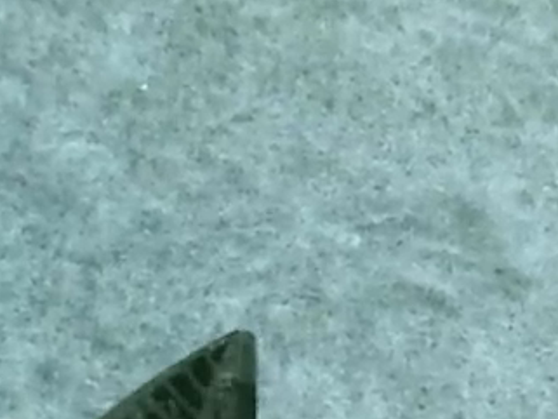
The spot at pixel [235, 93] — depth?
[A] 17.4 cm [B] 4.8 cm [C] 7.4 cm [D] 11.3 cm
[A] 17.4 cm
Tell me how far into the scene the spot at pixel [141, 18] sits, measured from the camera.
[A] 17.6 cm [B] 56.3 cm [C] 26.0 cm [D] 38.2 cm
[A] 17.6 cm
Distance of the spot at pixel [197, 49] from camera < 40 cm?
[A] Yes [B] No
[A] Yes
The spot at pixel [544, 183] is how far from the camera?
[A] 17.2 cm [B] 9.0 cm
[A] 17.2 cm
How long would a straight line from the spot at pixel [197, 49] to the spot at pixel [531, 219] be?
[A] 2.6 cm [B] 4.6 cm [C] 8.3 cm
[C] 8.3 cm
